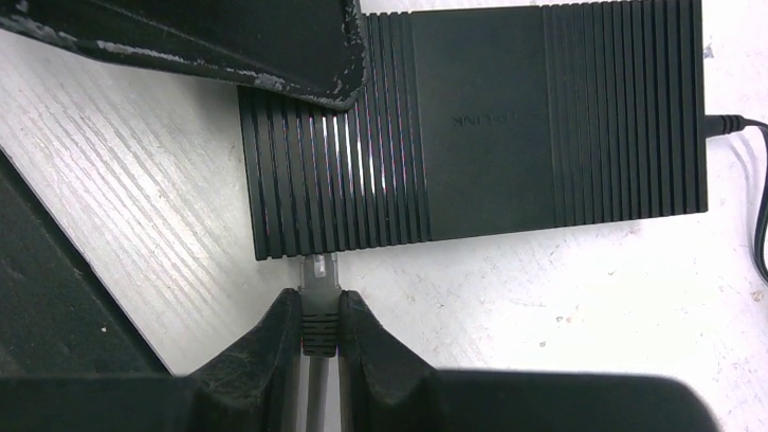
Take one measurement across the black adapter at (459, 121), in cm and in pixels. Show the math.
Physical span ≈ 13.5 cm
Edge pixels: (245, 144), (702, 96)
Apparent span = √((702 − 245)² + (144 − 96)²) = 460 px
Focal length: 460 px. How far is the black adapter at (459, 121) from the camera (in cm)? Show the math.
Depth = focal length × physical span / apparent span = 460 × 13.5 / 460 = 13.5 cm
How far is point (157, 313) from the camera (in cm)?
15.1
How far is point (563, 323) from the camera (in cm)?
16.7
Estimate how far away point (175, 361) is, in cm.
15.3
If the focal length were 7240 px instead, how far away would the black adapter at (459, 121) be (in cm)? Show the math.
Depth = focal length × physical span / apparent span = 7240 × 13.5 / 460 = 212.5 cm
